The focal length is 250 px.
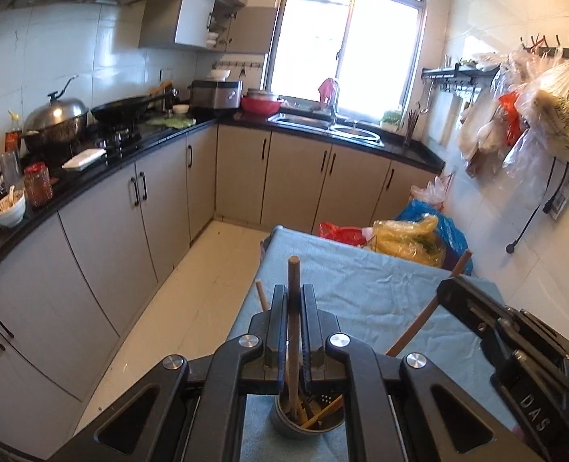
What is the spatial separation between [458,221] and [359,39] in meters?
1.554

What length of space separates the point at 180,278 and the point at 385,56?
2176 millimetres

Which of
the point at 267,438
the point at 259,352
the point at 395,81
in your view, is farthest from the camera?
the point at 395,81

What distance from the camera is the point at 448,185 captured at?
116.2cm

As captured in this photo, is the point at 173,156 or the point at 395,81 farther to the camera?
the point at 395,81

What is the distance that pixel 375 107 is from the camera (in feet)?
5.663

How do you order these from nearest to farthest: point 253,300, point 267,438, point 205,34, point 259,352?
point 259,352 < point 267,438 < point 253,300 < point 205,34

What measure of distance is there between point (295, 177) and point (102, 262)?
1.190 meters

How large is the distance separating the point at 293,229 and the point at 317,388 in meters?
1.692

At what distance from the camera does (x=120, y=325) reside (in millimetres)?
886

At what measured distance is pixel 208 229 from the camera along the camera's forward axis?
1.747 m

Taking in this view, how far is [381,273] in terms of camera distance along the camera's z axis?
0.542 m

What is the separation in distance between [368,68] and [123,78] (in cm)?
176.2

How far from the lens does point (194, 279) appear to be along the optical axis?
4.426ft

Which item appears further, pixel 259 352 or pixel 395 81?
pixel 395 81

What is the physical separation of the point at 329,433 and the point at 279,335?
298mm

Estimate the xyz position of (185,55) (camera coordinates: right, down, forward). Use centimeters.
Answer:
(-81.0, -139.9, 147.9)

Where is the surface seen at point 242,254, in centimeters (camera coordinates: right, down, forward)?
(-27.3, 15.0, 158.8)

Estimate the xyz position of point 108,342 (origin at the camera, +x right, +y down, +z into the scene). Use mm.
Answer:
(-780, 490, 795)

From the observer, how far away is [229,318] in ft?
3.857

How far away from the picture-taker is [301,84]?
1.782 meters

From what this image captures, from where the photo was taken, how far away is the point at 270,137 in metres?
1.415

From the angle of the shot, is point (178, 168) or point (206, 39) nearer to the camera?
point (178, 168)
